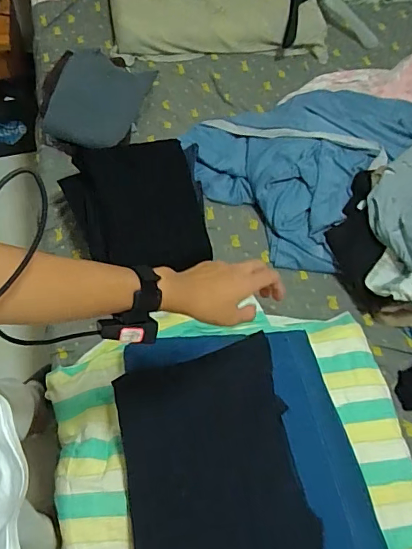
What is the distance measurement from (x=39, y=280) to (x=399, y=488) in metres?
0.879

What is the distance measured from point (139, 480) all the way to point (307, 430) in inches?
13.68

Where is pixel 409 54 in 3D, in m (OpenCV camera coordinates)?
(0.715, -0.815, 1.707)

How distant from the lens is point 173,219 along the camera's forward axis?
1.151 metres

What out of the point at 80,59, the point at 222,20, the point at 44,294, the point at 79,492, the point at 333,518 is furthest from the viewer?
the point at 222,20

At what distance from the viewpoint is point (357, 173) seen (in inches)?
49.58

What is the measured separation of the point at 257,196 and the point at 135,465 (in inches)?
29.48

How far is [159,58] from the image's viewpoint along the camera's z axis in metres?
1.451

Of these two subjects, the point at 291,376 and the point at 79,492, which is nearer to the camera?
the point at 79,492

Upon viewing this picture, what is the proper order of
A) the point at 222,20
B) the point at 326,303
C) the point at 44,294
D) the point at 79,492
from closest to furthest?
1. the point at 44,294
2. the point at 79,492
3. the point at 326,303
4. the point at 222,20

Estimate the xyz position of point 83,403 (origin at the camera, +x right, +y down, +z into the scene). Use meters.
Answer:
(-0.275, 0.273, 0.925)

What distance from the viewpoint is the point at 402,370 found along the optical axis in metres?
1.211

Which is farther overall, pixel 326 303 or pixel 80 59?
pixel 80 59

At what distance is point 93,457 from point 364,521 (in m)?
0.528

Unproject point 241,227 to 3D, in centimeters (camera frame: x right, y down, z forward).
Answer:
(8.1, -13.8, 125.5)

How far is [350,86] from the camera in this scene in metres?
1.547

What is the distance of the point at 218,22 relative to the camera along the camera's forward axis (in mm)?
1500

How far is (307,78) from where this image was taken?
154.7 centimetres

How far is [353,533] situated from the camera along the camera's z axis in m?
0.909

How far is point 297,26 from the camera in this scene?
1553 mm

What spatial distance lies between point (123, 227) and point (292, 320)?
1.647 ft

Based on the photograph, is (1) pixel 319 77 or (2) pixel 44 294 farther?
(1) pixel 319 77

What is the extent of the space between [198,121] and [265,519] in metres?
1.092
